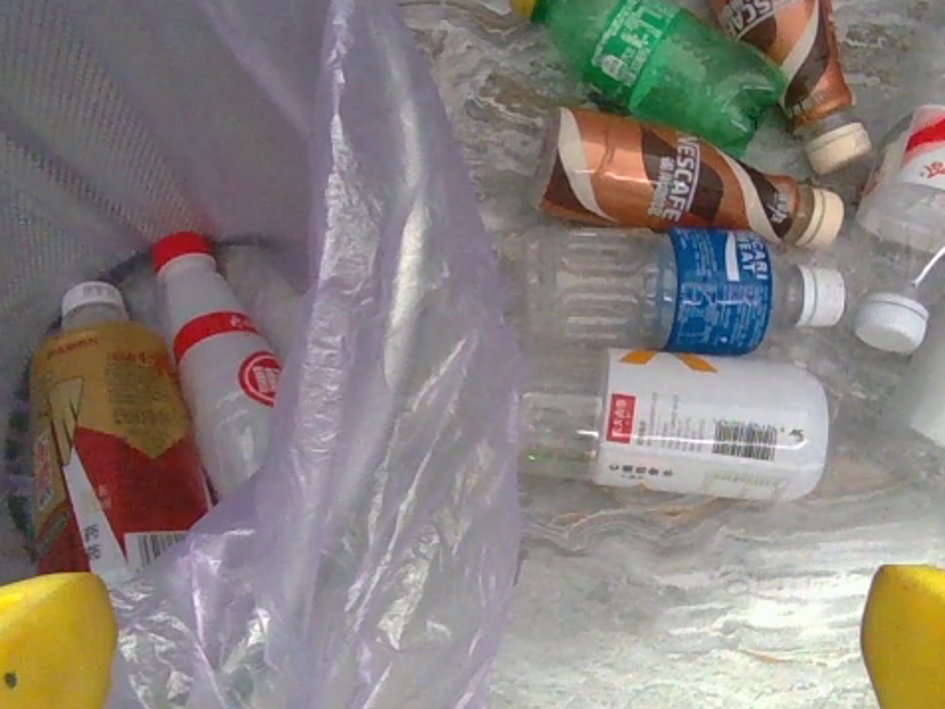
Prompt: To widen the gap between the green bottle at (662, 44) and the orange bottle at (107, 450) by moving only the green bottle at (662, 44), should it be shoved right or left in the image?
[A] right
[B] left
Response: A

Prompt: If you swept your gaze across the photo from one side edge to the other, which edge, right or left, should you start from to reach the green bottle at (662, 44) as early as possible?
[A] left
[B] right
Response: B

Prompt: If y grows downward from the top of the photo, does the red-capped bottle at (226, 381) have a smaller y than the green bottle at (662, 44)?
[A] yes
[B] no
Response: B

